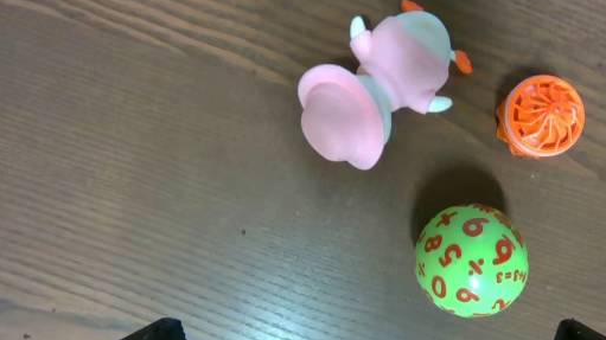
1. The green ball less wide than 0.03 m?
No.
